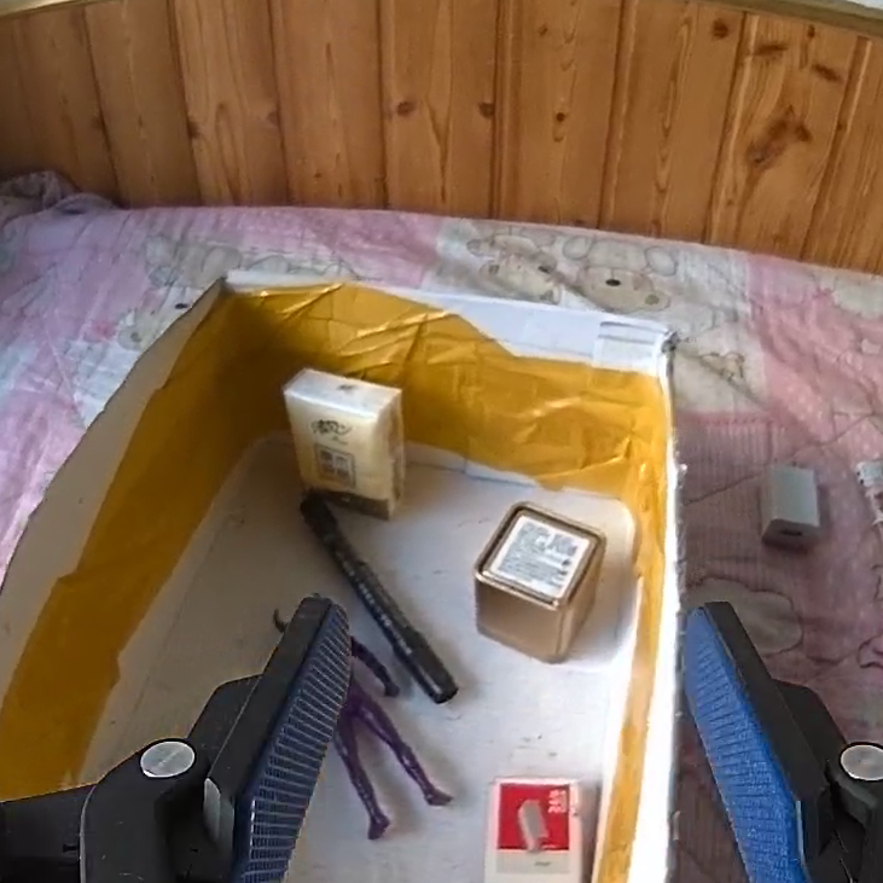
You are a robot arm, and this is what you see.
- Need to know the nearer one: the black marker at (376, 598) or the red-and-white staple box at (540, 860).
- The red-and-white staple box.
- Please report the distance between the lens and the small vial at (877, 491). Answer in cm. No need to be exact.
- Maybe 41 cm.
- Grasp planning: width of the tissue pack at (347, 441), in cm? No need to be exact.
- 6 cm or so.
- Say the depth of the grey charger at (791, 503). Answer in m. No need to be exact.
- Somewhere near 0.39 m.
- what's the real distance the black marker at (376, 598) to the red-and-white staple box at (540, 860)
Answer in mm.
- Approximately 145 mm.
